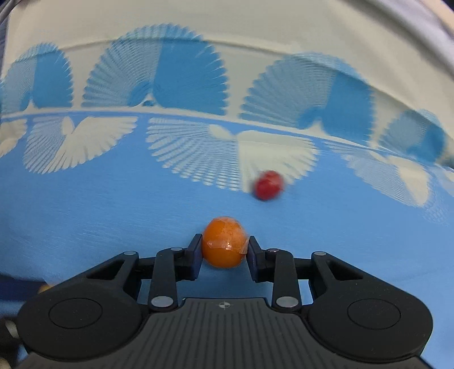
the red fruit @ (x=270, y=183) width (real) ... 3.4 cm.
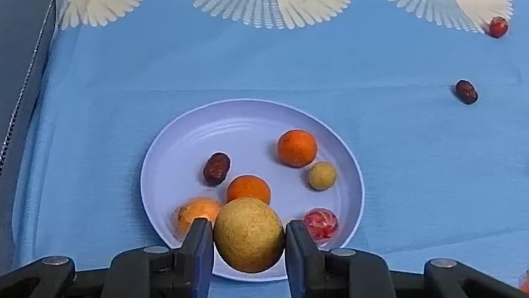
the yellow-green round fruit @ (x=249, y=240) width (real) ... 2.1 cm.
